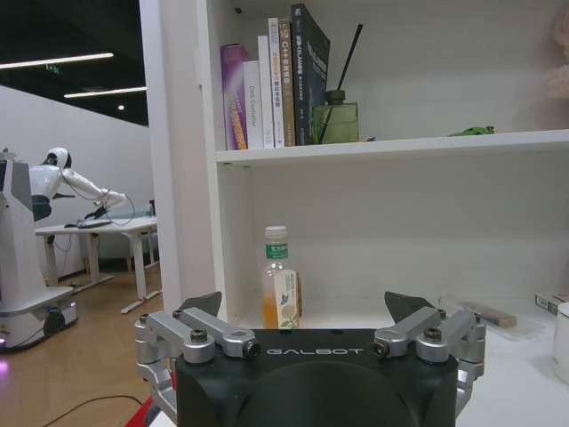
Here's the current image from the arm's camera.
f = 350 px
How far is it from pixel (510, 181) over to pixel (543, 108) (centimeters)?
16.5 centimetres.

How far is it from pixel (93, 290) over to pixel (31, 242) (centimeters)?
139.2 centimetres.

How far is it from pixel (19, 350) over to pixel (442, 267) (centimeters)?
277.7 centimetres.

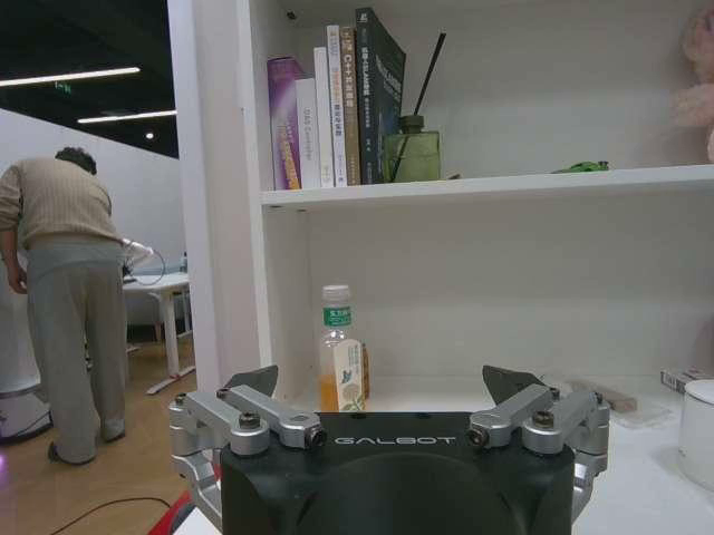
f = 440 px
How far is it from pixel (12, 330) over to pixel (132, 126) (centimeters)?
391.1 centimetres.

How far is it from pixel (432, 38) over to pixel (529, 98) (centimeters)?
20.6 centimetres.

How far is it from pixel (562, 279) over to pixel (665, 283) (centimeters)?
17.4 centimetres.

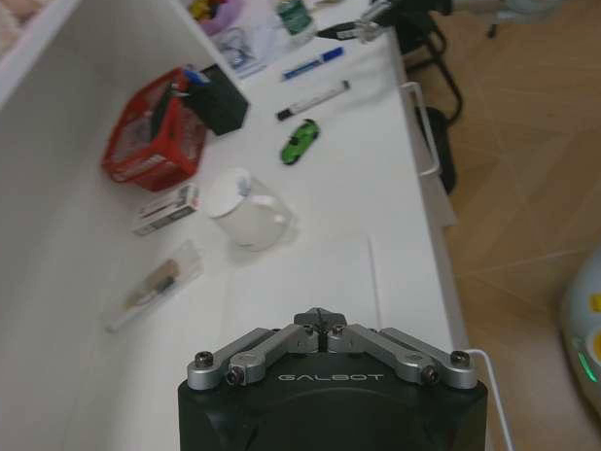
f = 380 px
How far is it from pixel (200, 84) over to pixel (285, 164) (centimeters)?
24.7 centimetres.

How far is it from pixel (77, 253) over to pixel (512, 305) (centimeters)?
104.6 centimetres.

How far is it from pixel (118, 435) over to pixel (21, 116) (centimeters)?
54.7 centimetres.

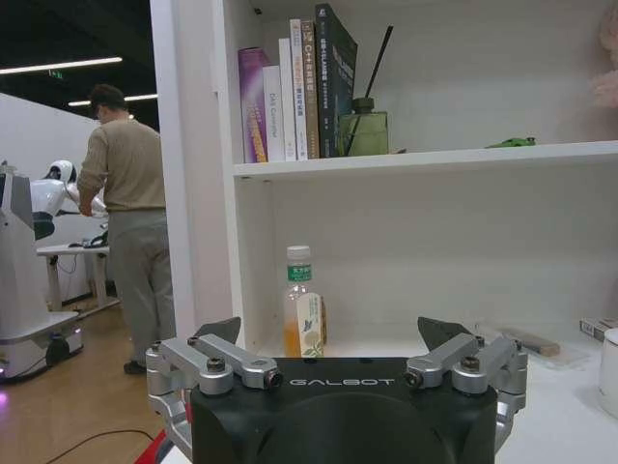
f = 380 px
How far is it from pixel (68, 310) over to pixel (6, 107) (centimeters)?
200.6 centimetres.

How far is it from pixel (132, 72) over to pixel (270, 94) (centimeters)?
699.6 centimetres.

How far is it from pixel (466, 235) over to pixel (319, 29) (centimeters)?
49.9 centimetres.

